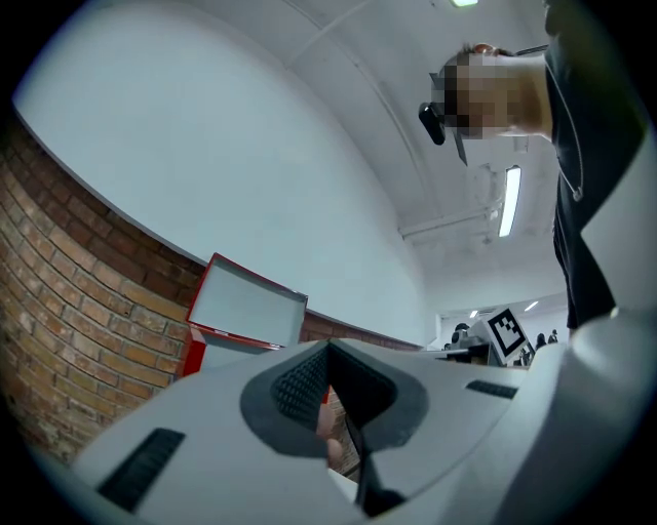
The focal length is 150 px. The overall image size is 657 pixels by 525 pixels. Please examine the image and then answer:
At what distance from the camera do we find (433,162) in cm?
148.9

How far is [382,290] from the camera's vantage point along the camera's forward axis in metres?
1.23

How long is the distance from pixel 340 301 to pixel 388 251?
939 millimetres

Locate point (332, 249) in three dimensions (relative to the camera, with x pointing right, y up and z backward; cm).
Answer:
(1.9, 6.8, -80.8)

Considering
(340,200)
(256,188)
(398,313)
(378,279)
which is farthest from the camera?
(398,313)

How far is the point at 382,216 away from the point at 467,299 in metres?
2.67

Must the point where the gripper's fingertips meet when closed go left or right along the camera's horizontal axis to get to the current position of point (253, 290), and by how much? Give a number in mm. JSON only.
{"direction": "left", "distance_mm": 243}

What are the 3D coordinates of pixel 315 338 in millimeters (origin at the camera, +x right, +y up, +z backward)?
(-69, -414, -786)

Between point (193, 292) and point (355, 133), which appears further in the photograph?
point (355, 133)

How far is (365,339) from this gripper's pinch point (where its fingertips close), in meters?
1.23

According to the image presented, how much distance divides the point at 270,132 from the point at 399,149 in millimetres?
1408

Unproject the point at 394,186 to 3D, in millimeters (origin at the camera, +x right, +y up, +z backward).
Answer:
(839, 975, -1762)

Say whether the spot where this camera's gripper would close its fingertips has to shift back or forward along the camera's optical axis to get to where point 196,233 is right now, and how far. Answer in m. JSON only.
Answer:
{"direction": "forward", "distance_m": 0.246}

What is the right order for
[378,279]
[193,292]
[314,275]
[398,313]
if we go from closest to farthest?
1. [193,292]
2. [314,275]
3. [378,279]
4. [398,313]

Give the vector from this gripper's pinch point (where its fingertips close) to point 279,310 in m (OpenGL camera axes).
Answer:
(-0.175, -0.110, -0.394)

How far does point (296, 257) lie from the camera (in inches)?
24.41

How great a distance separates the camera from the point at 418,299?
7.709 feet

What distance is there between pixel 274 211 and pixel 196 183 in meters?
0.29

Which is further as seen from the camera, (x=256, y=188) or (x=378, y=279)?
(x=378, y=279)

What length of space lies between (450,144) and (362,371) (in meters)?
2.28

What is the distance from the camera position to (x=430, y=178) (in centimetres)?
168.4

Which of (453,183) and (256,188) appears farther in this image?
(453,183)

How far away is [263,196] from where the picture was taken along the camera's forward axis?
0.54m

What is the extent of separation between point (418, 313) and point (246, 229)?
263.8 cm

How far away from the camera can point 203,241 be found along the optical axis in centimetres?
37.0

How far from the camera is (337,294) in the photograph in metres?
0.78

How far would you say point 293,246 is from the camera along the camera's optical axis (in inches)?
24.29
